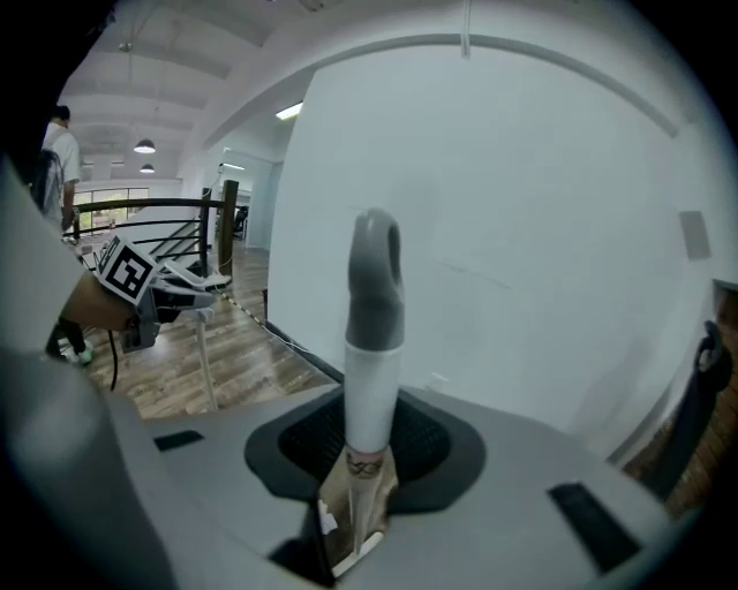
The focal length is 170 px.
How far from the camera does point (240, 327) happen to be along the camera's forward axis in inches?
50.60

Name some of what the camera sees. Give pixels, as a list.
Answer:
- broom handle (371, 335)

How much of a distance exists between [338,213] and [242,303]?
1555 millimetres

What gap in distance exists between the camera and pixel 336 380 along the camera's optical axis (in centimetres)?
106.4

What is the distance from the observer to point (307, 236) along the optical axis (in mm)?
954

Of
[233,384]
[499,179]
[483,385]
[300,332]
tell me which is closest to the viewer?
[499,179]

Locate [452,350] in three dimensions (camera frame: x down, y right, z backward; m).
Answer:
(0.242, 0.360, -0.699)

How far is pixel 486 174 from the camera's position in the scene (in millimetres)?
506

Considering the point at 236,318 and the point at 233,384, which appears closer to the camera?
the point at 233,384

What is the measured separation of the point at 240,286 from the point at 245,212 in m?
3.304

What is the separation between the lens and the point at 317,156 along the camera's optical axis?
81.6cm

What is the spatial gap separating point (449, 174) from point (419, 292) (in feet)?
1.634

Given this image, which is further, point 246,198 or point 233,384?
point 246,198

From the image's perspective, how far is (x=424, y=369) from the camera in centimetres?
77.5

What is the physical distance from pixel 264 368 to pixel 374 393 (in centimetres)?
123.8

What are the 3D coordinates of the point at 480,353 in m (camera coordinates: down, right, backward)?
(0.244, 0.465, -0.644)

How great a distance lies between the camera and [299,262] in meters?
1.022

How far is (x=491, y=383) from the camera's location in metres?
0.635
